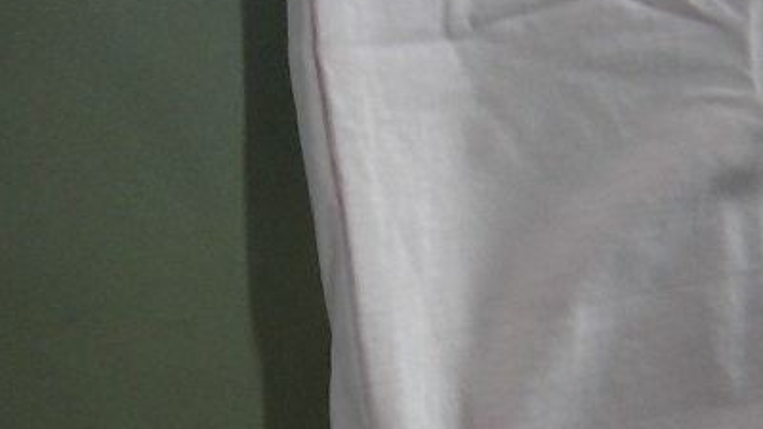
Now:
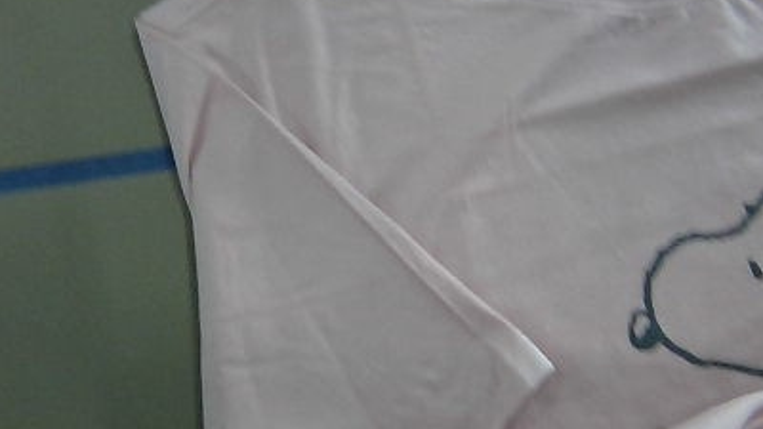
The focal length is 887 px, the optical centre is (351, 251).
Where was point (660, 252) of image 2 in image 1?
out of view
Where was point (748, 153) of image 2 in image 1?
out of view
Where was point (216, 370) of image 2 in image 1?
out of view
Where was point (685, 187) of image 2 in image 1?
out of view
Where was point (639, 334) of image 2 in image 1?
out of view
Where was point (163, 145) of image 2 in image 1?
out of view
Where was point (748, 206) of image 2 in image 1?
out of view
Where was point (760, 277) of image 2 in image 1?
out of view
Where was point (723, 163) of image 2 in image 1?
out of view
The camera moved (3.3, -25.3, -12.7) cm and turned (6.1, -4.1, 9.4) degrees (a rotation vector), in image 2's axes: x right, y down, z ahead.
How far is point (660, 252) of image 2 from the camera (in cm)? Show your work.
Match in image 1: out of view, so can't triangulate
Depth ≈ 36.4 cm
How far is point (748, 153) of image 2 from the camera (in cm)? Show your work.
Match in image 1: out of view, so can't triangulate
Depth ≈ 37.2 cm
